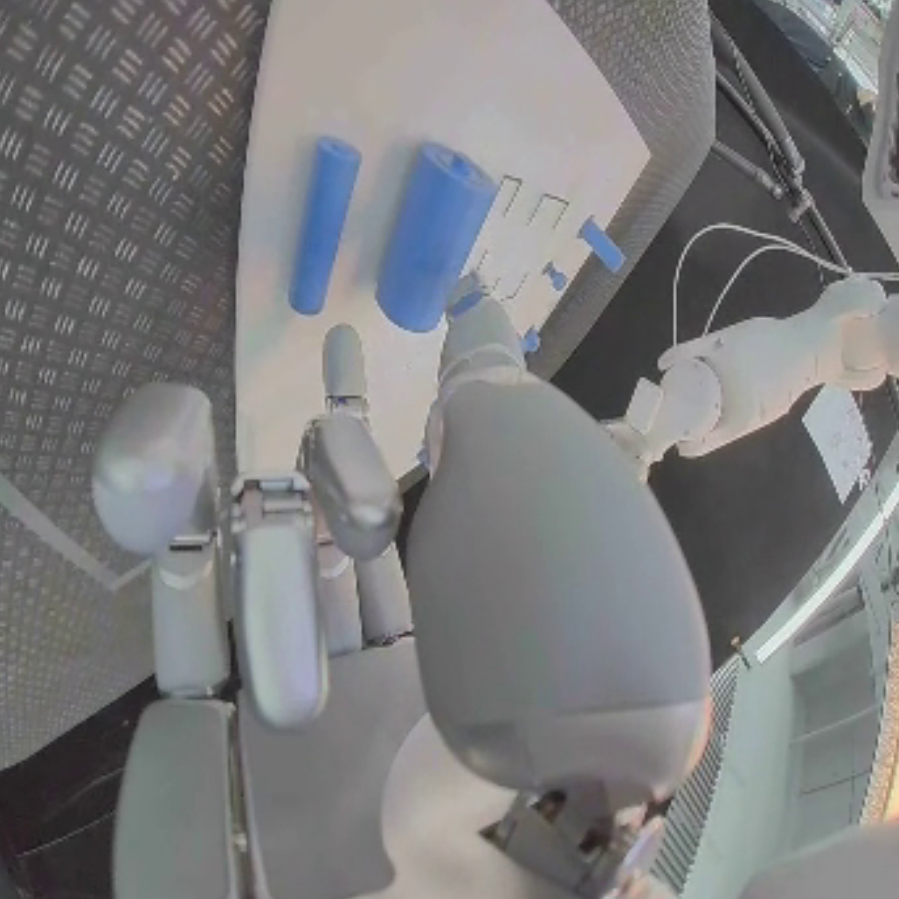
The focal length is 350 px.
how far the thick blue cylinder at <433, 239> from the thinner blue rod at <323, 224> 4.5 centimetres
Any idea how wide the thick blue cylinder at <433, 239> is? 3.3 centimetres
